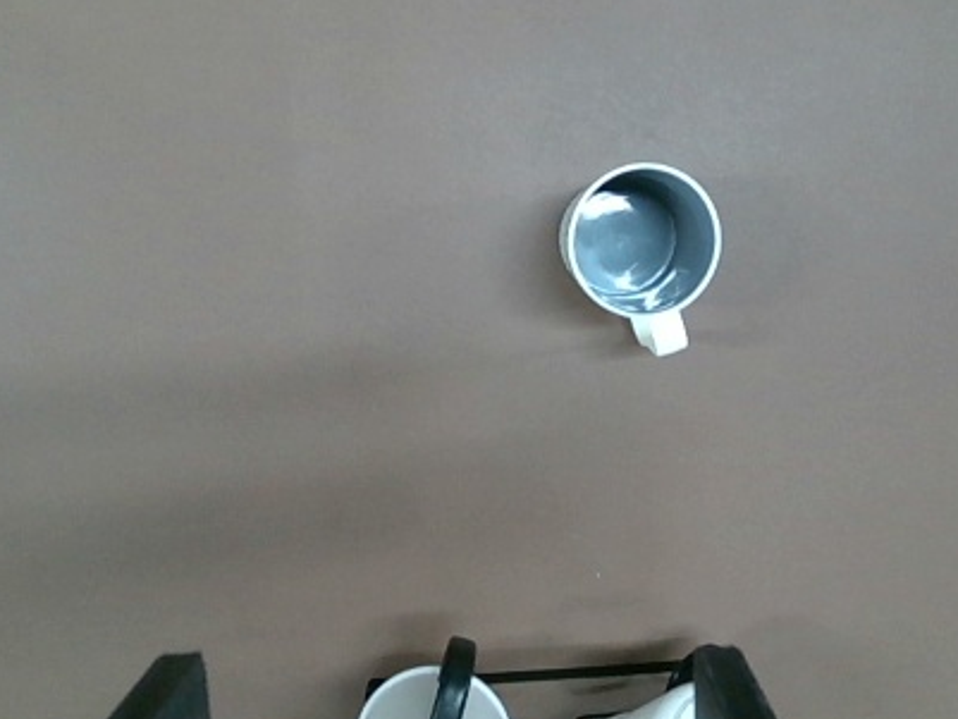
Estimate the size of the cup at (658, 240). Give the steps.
Actual size ≈ 9.6 cm
Opposite edges: (601, 304), (704, 190)
Size in the image = √((704 − 601)² + (304 − 190)²) = 154 px
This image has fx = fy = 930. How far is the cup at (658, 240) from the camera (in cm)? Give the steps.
Distance = focal length × actual size / size in the image = 930 × 9.6 / 154 = 58.0 cm
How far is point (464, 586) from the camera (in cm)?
61.6
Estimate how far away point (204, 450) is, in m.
0.600
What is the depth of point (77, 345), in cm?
59.0
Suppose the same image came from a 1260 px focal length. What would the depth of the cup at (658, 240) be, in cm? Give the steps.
Distance = focal length × actual size / size in the image = 1260 × 9.6 / 154 = 78.5 cm
